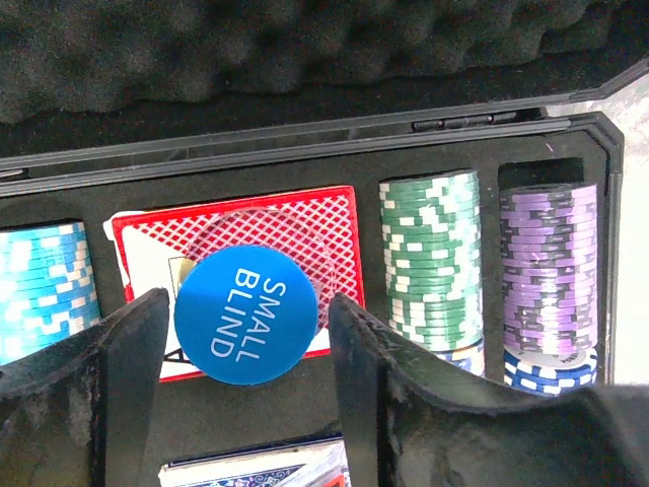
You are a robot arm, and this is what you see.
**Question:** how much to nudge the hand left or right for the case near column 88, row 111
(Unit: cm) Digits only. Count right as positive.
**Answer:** -5.8

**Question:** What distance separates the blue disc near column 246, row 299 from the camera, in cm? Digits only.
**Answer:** 15.1

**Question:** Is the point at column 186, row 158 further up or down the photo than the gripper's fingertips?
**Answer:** up

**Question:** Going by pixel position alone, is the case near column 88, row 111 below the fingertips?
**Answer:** no

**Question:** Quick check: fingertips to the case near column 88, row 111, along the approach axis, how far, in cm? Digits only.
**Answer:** 5.5

